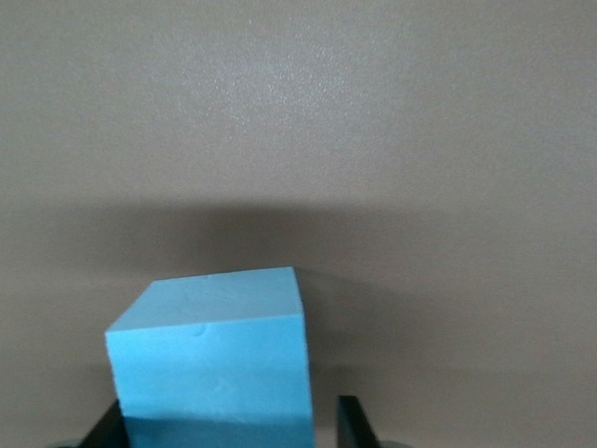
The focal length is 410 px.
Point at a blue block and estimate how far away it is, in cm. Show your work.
Location: (209, 352)
Edge pixels: (117, 392), (308, 372)
Apparent size = √((308 − 117)² + (392 − 372)²) = 192 px
Physical size ≈ 5.7 cm
Distance = focal length × physical size ÷ apparent size = 410 × 5.7 ÷ 192 = 12.2 cm
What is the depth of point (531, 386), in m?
0.175
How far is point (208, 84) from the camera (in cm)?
14.4
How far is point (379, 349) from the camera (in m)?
0.171
